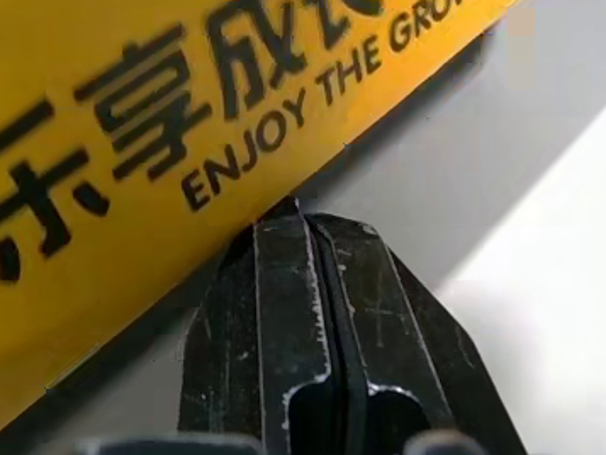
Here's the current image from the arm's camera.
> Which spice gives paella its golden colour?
Saffron
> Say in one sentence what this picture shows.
A black gripper is right up against the edge of a yellow item printed with dark Chinese characters and English words.
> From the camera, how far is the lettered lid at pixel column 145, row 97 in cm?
7
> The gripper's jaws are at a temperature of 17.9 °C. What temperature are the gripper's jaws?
The gripper's jaws are at 17.9 °C.
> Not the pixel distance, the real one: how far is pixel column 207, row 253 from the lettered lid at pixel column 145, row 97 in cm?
2
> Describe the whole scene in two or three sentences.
A yellow item with dark lettering, including the words "ENJOY THE", fills the upper left and slants across the view. Below it, the worn black jaws of a gripper reach up to its edge. The background is a plain pale surface, partly in shadow and brightly lit on the right.
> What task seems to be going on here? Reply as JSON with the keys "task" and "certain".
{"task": "gripping or moving a yellow printed item by its edge", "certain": false}
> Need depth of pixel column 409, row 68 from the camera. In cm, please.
9
